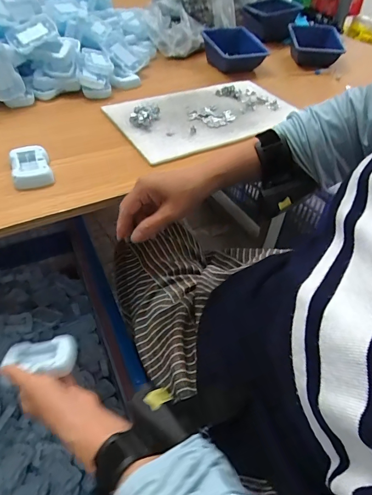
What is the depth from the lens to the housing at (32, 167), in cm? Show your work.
Edges: (26, 146), (35, 189)
Physical size across the line of sight ≈ 6.2 cm
Apparent size = √((35 − 26)² + (189 − 146)²) = 44 px
Focal length ≈ 360 px
Distance = focal length × physical size / apparent size = 360 × 6.2 / 44 = 50.7 cm
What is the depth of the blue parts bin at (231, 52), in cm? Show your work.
Edges: (205, 50), (268, 51)
Physical size across the line of sight ≈ 14.8 cm
Apparent size = √((268 − 205)² + (51 − 50)²) = 63 px
Distance = focal length × physical size / apparent size = 360 × 14.8 / 63 = 84.6 cm
